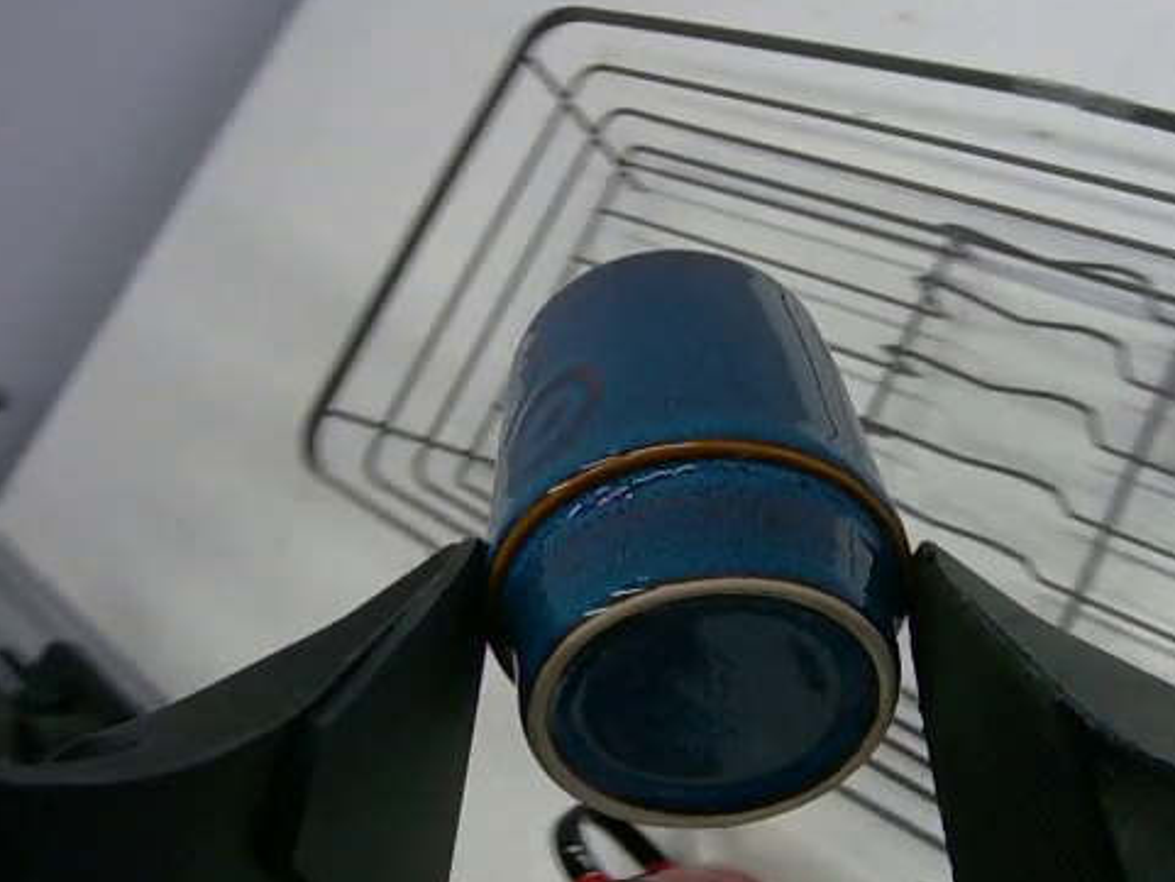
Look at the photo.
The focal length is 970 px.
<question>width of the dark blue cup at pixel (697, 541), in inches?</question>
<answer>2.2 inches</answer>
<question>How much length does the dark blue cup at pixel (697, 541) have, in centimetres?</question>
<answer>8.9 centimetres</answer>
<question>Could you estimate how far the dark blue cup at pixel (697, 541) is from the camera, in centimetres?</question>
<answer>11.5 centimetres</answer>
